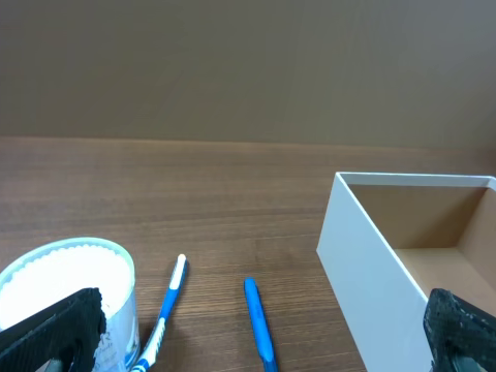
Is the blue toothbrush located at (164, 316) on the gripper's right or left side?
left
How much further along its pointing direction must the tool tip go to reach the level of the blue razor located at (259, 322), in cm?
12.8
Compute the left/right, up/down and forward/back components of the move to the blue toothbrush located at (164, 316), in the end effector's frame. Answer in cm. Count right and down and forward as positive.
[-8.4, 14.6, 13.0]
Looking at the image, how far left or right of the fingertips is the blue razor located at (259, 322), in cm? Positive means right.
-0.5
